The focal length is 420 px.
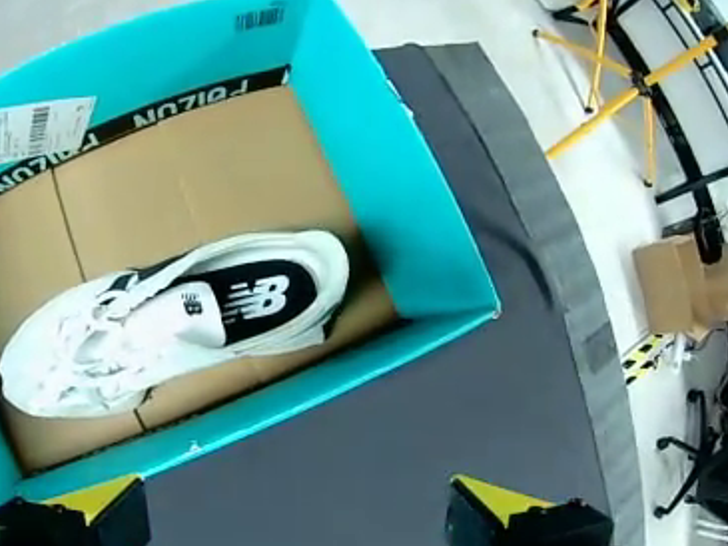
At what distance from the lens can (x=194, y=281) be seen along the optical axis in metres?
0.286

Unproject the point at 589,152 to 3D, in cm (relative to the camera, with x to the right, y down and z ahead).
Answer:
(103.2, -57.0, 165.8)

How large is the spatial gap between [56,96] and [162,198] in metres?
0.140

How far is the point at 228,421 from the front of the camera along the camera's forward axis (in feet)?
0.744

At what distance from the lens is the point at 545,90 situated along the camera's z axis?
5.481 feet

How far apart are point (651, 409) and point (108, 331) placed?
2.101m

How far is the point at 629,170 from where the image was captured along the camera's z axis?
176.6 centimetres

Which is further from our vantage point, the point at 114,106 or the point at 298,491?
the point at 298,491

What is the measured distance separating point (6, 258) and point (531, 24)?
232.8 cm

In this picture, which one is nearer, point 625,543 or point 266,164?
point 266,164

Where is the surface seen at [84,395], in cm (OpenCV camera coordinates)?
(-19.1, 8.0, 23.2)

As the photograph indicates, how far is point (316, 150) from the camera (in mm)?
399

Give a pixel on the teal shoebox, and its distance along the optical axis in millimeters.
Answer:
[419,222], 298 millimeters

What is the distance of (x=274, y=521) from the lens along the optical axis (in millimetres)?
325

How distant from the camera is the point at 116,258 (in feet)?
1.069

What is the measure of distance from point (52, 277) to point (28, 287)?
2.7 centimetres

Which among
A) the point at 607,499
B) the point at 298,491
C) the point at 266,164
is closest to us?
the point at 298,491

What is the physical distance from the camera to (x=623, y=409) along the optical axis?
0.488 metres
